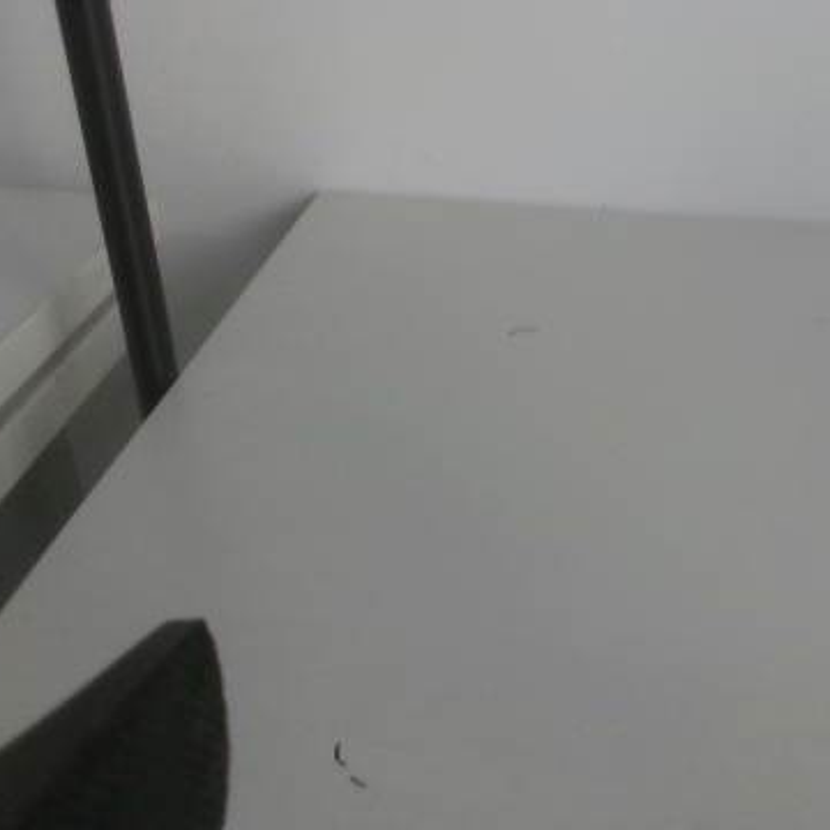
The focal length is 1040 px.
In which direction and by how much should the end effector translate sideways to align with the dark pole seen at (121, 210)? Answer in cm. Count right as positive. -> -15.5
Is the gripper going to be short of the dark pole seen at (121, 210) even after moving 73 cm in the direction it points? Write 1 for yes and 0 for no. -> 0
